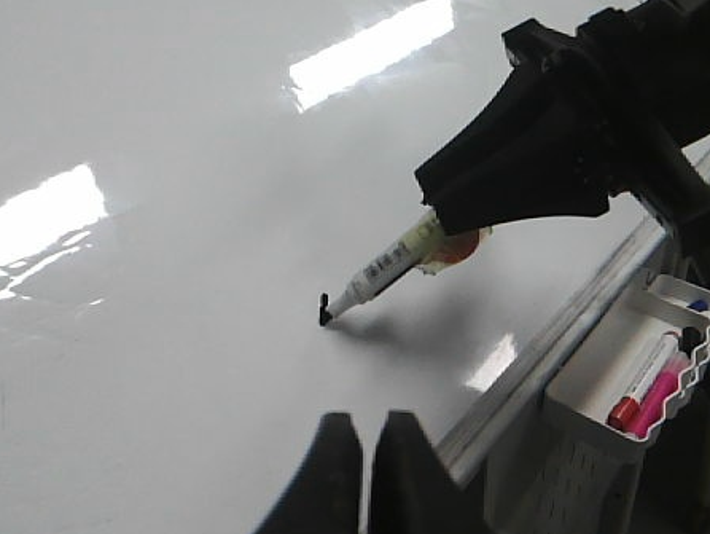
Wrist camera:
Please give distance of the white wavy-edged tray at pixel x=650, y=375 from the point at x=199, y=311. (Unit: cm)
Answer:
46.6 cm
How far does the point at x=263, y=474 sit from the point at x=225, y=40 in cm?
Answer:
23.8 cm
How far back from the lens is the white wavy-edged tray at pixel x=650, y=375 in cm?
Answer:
66.9 cm
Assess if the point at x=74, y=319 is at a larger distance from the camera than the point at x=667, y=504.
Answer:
No
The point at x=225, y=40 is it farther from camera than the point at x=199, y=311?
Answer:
Yes
